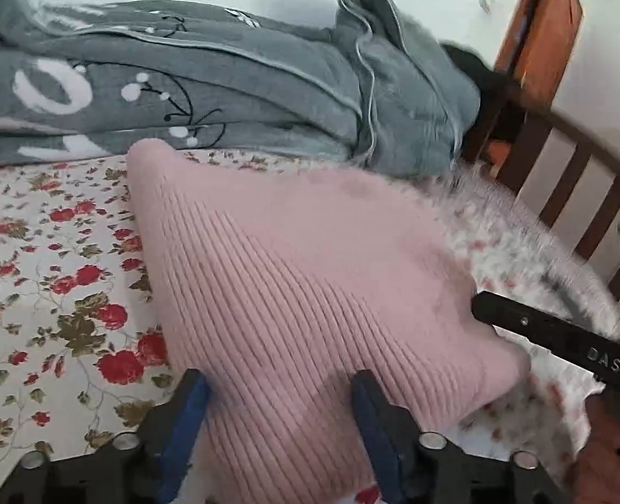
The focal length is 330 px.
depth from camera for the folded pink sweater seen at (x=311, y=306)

It's roughly 14.0 centimetres from the lens.

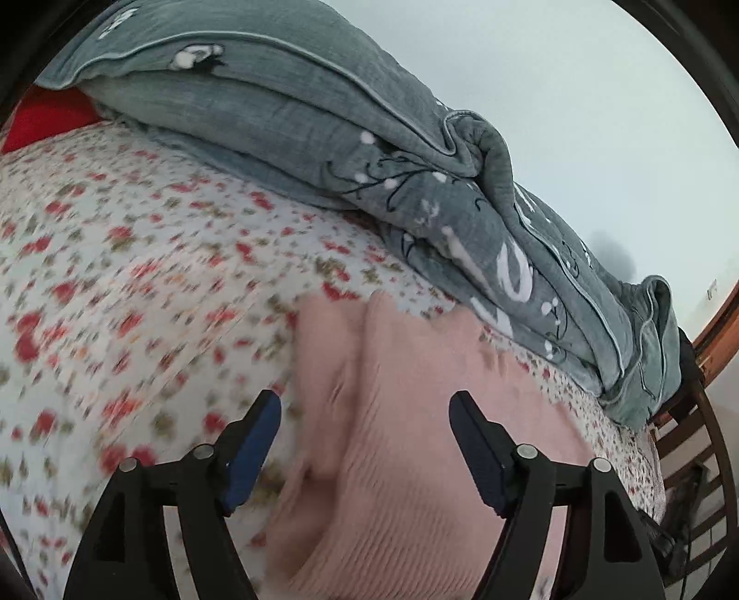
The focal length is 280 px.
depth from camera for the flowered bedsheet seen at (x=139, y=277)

It's roughly 15.2 centimetres from the lens.

